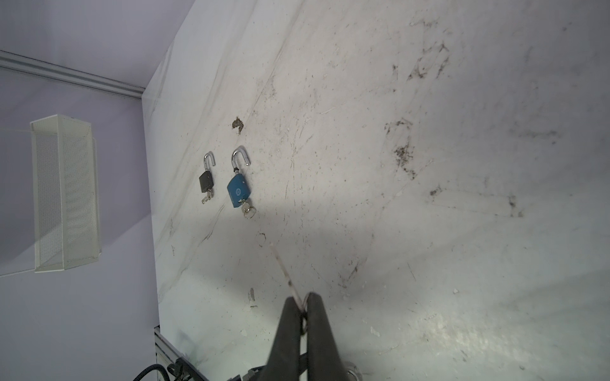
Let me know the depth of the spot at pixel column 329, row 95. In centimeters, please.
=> ~22.5 cm
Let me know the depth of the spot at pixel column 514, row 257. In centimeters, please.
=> ~13.7 cm
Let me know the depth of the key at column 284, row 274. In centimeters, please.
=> ~27.6 cm
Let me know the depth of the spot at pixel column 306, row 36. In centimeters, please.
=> ~24.3 cm
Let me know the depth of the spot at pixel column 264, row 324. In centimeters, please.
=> ~30.6 cm
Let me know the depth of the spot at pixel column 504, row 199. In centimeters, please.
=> ~13.9 cm
